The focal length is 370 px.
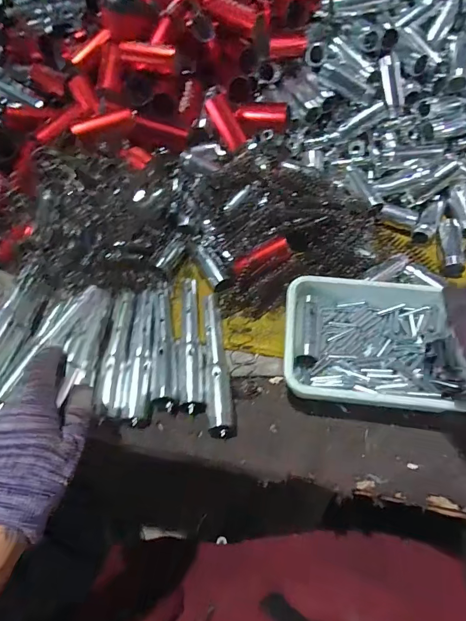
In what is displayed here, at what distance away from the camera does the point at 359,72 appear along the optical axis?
17.72 inches

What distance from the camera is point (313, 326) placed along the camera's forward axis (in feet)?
1.203

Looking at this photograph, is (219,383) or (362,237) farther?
(362,237)

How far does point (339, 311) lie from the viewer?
15.70 inches

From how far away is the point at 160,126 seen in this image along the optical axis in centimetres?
40.7

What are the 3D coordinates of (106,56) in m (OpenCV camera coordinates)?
(-0.149, -0.299, 0.436)

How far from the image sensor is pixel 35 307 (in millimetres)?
392

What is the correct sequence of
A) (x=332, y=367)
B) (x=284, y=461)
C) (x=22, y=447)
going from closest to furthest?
(x=22, y=447)
(x=284, y=461)
(x=332, y=367)

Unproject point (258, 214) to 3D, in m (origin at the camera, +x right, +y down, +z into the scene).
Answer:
(0.030, -0.113, 0.434)

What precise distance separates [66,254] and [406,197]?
0.411 metres

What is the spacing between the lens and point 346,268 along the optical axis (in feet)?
1.359

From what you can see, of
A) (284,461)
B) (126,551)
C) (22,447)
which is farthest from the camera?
(126,551)

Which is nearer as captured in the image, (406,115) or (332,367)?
(332,367)

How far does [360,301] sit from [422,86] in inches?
11.71

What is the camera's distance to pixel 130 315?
0.398 m

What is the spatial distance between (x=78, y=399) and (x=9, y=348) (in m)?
0.122

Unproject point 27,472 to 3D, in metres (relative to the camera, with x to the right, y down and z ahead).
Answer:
(-0.137, 0.108, 0.247)

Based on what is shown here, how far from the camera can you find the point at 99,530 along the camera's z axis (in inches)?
28.53

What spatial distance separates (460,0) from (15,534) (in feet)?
2.398

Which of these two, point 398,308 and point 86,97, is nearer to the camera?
point 398,308

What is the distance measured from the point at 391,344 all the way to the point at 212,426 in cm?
19.8

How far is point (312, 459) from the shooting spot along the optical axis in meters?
0.337

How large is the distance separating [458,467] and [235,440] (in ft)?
0.655
